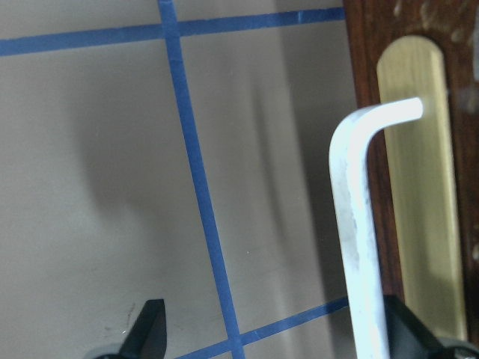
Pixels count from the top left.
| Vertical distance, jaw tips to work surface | 11 centimeters |
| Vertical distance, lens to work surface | 25 centimeters |
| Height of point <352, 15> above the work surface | 9 centimeters |
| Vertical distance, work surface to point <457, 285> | 14 centimeters |
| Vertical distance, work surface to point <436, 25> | 14 centimeters |
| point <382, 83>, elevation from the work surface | 12 centimeters |
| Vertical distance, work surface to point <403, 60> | 13 centimeters |
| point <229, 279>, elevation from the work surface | 0 centimeters |
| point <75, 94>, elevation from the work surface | 0 centimeters |
